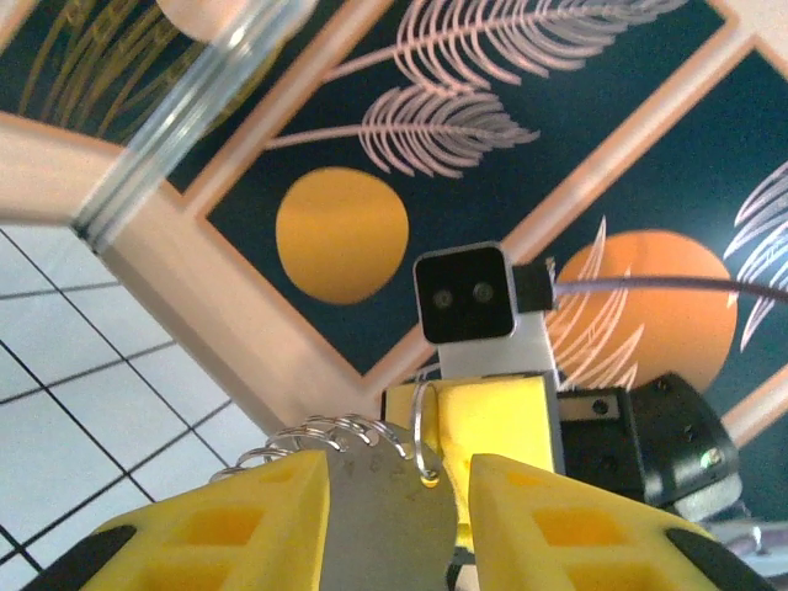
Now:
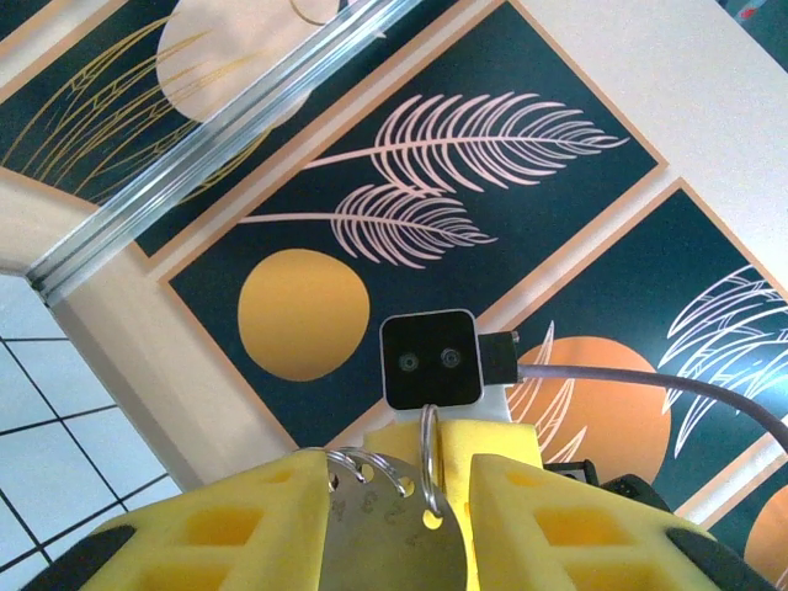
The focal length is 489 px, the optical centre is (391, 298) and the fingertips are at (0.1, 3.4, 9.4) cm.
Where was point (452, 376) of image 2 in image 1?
[485, 310]
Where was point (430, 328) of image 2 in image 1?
[461, 264]
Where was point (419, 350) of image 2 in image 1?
[452, 286]
